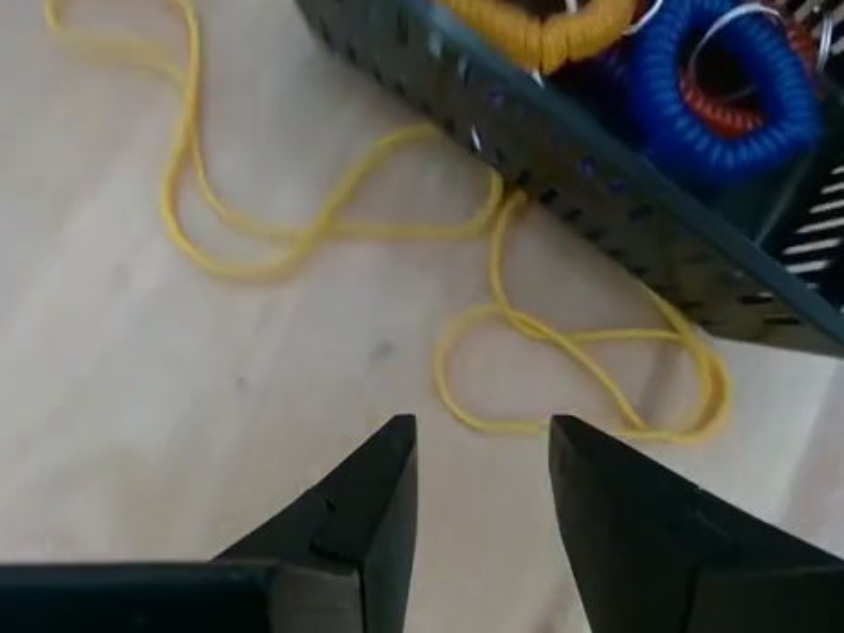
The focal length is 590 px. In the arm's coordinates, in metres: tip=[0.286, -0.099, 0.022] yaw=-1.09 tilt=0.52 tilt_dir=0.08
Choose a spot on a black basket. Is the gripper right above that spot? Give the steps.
Black basket: at (835, 262)
Going straight down, the gripper lands at: (442, 429)
Gap right in the picture ~ 0.080 m
Gap up in the picture ~ 0.037 m
Picture right, in the arm's axes = (cos(yaw), sin(yaw)) = (cos(-1.09), sin(-1.09)) = (0.462, -0.887)
Picture up, in the arm's axes = (-sin(yaw), cos(yaw)) = (0.887, 0.462)
Move = gap right * picture right + gap up * picture up = 0.080 * (0.462, -0.887) + 0.037 * (0.887, 0.462) = (0.070, -0.054) m
Target = tip + move = (0.286, -0.099) + (0.070, -0.054) = (0.356, -0.153) m
Length of the move = sqrt(0.070**2 + (-0.054)**2) = 0.088 m
Lined up (within 0.02 m)? 0.088 >= 0.02, so no
